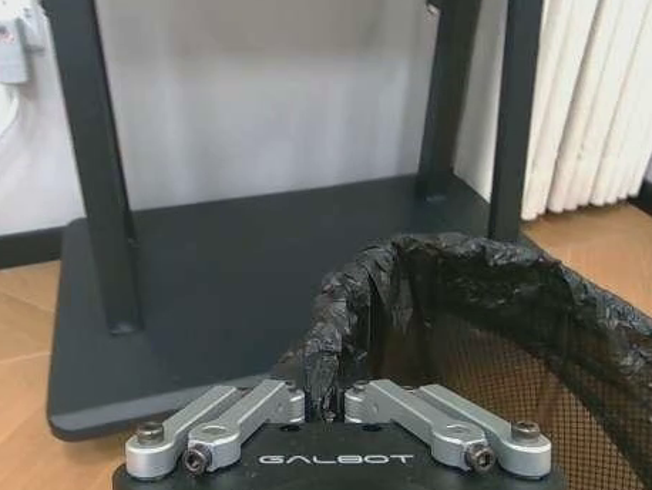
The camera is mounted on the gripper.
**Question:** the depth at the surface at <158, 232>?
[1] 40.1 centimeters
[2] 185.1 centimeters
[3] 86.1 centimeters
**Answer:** 3

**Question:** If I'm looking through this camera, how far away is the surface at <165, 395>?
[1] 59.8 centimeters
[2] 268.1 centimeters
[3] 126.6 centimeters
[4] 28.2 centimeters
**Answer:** 1

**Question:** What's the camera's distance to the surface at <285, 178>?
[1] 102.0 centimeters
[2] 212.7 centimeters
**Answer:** 1

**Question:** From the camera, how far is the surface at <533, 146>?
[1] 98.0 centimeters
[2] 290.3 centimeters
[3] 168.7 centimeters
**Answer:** 1

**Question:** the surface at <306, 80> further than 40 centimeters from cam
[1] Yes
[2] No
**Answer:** 1

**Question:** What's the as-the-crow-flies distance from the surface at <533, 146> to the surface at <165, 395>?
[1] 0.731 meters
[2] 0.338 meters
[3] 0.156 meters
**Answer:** 1

